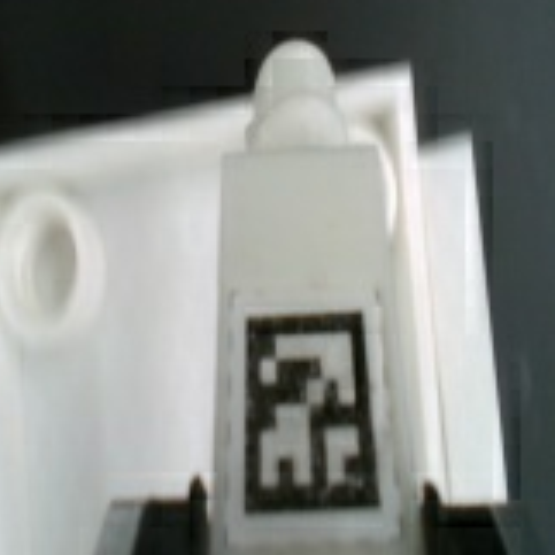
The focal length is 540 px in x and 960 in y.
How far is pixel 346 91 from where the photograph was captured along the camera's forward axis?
0.738 ft

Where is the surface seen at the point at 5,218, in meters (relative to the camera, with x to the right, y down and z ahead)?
(-0.107, -0.013, 0.214)

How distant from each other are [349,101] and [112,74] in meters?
0.099

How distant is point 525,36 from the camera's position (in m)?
0.236

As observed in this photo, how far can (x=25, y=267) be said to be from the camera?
0.709ft

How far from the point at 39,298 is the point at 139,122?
5.6cm

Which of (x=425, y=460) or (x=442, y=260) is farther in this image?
(x=442, y=260)

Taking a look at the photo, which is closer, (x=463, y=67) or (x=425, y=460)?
(x=425, y=460)

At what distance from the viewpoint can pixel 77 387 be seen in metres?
0.222

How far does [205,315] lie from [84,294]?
0.048 metres

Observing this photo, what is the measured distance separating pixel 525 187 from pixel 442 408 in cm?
6.5

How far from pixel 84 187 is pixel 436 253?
5.82 inches

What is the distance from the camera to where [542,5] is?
0.237m

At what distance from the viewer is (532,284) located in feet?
0.771

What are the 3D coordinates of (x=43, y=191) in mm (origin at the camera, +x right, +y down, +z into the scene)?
(-93, -19, 216)

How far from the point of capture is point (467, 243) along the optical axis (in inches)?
9.18

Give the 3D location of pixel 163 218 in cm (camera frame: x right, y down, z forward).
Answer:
(-4.7, -1.4, 22.5)

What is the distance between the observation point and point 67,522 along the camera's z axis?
222 mm

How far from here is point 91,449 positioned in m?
0.222
